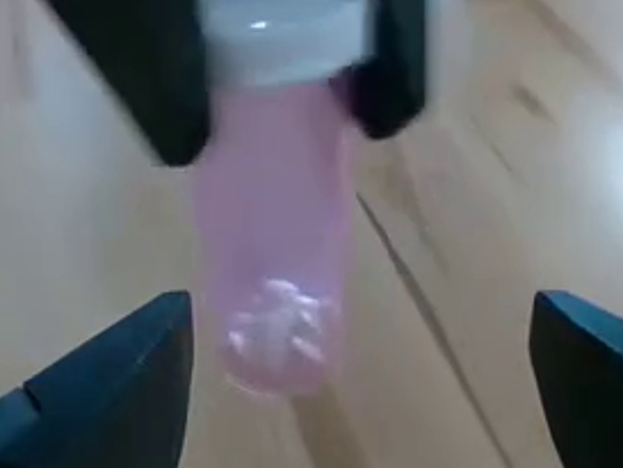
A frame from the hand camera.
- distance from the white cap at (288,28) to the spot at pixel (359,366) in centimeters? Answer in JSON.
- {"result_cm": 12.3}
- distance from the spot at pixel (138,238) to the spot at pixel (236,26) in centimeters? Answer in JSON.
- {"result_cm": 13.8}
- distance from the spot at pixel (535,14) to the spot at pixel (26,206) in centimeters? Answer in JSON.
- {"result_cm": 22.6}
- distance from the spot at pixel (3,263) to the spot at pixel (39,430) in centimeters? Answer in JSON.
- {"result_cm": 14.6}
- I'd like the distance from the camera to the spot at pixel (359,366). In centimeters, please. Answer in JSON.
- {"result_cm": 19.0}
